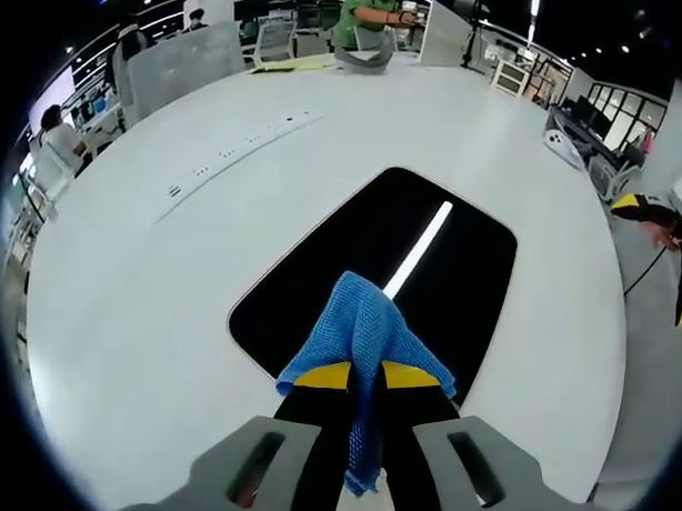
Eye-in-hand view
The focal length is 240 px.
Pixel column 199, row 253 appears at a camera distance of 7.2 inches.
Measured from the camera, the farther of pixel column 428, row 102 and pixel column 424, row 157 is pixel column 428, row 102.
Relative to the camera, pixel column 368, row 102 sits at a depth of 14.5 inches.
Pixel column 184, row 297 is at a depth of 6.4 inches.
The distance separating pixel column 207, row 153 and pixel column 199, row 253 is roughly 7.0 inches.
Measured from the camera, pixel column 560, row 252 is 7.7 inches away.
